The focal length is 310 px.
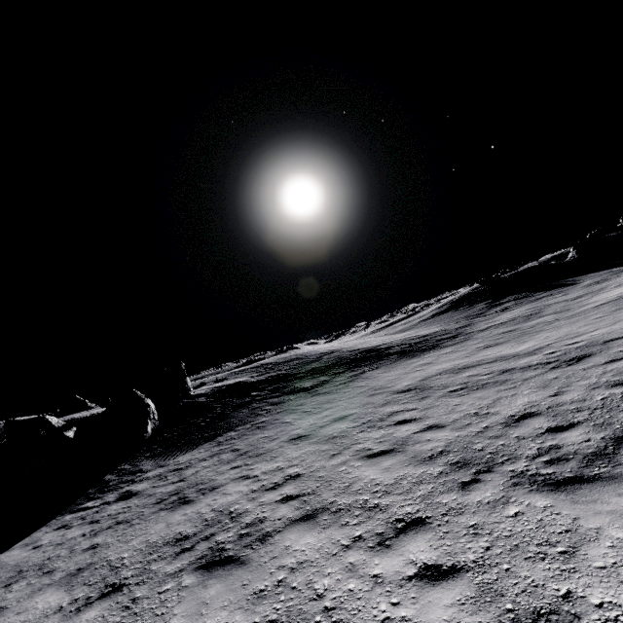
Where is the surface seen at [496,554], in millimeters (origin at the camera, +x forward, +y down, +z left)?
(3717, 2898, -2213)

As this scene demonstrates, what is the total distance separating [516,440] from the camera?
6195mm

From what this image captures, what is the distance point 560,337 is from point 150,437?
21167 mm

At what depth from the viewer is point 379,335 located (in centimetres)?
3734

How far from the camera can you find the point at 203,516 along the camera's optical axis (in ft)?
25.5

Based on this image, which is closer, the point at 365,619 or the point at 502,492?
the point at 365,619

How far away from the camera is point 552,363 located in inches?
388

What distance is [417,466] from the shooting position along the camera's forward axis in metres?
6.56

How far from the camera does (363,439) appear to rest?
30.0ft

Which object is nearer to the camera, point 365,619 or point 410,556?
point 365,619

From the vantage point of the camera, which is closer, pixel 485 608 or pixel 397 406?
pixel 485 608

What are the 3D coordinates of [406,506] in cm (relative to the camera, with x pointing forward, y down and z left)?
(532, 334, -162)

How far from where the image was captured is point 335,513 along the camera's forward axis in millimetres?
5895

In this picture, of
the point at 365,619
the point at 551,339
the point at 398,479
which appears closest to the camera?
the point at 365,619

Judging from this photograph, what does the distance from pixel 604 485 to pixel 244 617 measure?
16.8 feet

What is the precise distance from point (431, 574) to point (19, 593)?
948cm

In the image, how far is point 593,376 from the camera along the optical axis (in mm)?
7855

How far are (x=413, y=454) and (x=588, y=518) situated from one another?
3665mm

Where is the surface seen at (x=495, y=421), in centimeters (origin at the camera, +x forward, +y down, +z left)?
(734, 258, -435)

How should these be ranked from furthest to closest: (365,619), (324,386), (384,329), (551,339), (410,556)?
1. (384,329)
2. (324,386)
3. (551,339)
4. (410,556)
5. (365,619)

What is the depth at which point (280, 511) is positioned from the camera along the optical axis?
672 cm

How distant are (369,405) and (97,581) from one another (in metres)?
9.13

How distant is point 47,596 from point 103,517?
3970mm
